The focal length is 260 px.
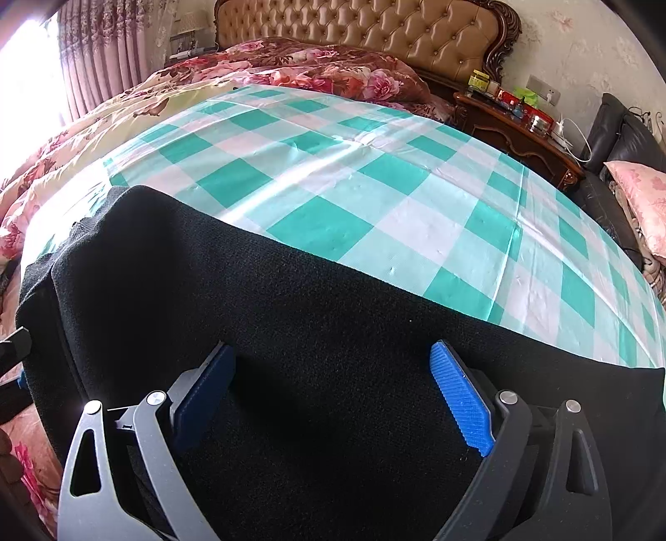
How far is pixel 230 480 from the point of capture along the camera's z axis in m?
0.077

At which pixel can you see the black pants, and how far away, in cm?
[291, 333], 11.7 cm

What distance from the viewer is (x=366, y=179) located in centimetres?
23.0

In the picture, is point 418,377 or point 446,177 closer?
point 418,377

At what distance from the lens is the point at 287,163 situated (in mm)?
242

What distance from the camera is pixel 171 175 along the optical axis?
218 millimetres

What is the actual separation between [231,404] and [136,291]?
9.3cm

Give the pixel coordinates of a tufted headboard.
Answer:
[374,33]

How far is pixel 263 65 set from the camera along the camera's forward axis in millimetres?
773

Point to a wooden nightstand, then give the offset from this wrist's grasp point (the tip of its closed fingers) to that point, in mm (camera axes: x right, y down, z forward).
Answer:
(520,133), offset (666, -549, 506)

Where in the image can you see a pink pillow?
(641, 204)

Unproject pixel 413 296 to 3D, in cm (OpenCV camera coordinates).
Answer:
(4.0, 1.1, 12.7)

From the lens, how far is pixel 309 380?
4.16 inches

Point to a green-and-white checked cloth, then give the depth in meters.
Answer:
[354,187], 0.220 meters

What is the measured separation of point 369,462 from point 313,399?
38 mm

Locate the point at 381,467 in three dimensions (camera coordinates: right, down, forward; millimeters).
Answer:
(19, 82, 85)

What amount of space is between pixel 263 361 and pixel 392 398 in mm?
60

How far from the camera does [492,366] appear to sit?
106 millimetres

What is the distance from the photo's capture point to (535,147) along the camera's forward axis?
630 mm

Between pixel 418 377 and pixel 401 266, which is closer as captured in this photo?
pixel 418 377

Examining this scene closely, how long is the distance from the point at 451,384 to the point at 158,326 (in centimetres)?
14.6

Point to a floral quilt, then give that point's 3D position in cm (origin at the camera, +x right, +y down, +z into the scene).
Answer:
[291, 70], at (-14.3, -66.1, 62.1)
